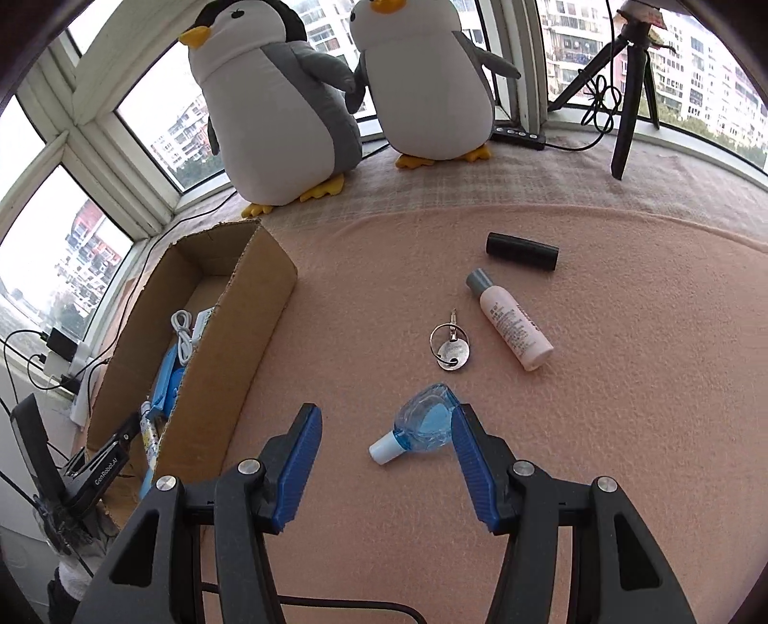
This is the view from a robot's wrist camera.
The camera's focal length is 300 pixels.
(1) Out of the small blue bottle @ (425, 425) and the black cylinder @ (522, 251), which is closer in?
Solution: The small blue bottle
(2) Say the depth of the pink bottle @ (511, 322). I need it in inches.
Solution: 6.1 inches
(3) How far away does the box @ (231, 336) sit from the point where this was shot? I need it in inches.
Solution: 7.1 inches
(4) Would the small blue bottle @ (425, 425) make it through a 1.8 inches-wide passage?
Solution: Yes
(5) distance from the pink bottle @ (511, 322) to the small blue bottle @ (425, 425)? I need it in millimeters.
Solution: 73 millimeters
